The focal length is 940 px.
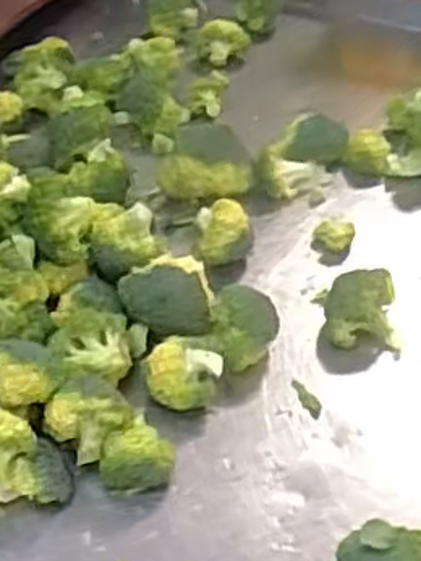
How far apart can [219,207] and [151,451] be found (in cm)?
22.7

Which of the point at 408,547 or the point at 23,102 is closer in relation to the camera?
the point at 408,547

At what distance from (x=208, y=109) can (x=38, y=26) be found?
0.268 metres

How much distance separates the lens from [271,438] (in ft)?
2.075

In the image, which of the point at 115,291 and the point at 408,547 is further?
the point at 115,291

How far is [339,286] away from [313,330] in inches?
1.63

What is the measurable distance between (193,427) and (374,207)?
26.9 cm

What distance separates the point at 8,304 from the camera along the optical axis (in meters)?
0.618

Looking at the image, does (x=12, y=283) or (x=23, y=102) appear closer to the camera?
(x=12, y=283)

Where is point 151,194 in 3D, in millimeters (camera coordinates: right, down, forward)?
(-52, -74, 819)

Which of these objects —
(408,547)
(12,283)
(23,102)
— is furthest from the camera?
(23,102)

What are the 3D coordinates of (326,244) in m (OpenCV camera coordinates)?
(0.092, -0.028, 0.757)

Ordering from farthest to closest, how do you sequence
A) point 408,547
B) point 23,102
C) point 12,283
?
point 23,102 → point 12,283 → point 408,547

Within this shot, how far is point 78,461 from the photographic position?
23.50 inches

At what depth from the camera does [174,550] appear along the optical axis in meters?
0.569

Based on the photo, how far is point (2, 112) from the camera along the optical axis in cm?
87.0

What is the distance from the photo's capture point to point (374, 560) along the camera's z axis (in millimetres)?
512

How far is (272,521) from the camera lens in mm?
583

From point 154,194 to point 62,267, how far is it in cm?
15.8

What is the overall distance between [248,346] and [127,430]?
115 millimetres

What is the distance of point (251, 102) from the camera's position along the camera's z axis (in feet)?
3.190

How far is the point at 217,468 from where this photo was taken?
61.3cm

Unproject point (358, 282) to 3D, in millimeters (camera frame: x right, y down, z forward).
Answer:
(105, 2, 674)
